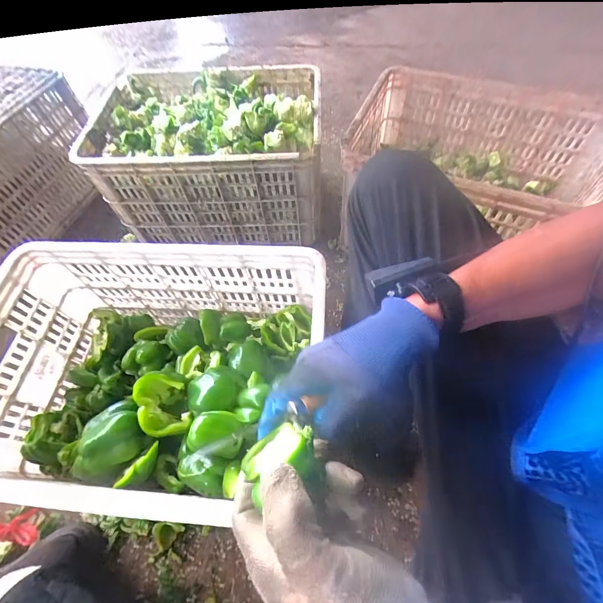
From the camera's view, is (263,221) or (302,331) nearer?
(302,331)

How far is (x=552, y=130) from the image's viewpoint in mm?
569

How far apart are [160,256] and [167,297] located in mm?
131

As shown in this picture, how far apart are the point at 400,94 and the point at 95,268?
0.751m

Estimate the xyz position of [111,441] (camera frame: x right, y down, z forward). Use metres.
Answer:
(-0.279, 0.206, 0.490)

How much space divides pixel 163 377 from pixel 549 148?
764 mm

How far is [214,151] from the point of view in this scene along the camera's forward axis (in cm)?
68.3

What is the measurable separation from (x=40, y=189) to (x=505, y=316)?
1141 mm

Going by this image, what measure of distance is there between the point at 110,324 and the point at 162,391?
217 mm

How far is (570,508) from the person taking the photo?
26.7cm

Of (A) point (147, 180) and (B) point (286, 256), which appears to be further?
(A) point (147, 180)

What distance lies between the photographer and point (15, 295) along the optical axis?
54.3 cm

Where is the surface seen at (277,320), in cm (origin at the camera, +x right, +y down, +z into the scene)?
(-4.6, 3.5, 63.0)

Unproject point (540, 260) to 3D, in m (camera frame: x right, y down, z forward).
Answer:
(0.220, -0.037, 0.305)

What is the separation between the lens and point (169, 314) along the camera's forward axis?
27.82 inches

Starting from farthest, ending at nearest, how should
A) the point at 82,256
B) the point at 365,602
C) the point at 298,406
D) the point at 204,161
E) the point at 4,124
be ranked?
the point at 4,124 → the point at 204,161 → the point at 82,256 → the point at 298,406 → the point at 365,602

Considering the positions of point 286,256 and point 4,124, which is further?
point 4,124

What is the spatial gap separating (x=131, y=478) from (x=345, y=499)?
1.280 feet

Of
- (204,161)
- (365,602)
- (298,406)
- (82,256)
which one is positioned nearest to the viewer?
(365,602)

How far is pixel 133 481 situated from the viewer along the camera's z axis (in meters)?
0.486

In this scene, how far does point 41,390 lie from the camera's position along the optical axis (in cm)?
59.1

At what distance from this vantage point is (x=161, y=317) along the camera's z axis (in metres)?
0.719

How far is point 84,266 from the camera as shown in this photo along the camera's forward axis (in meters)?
0.586
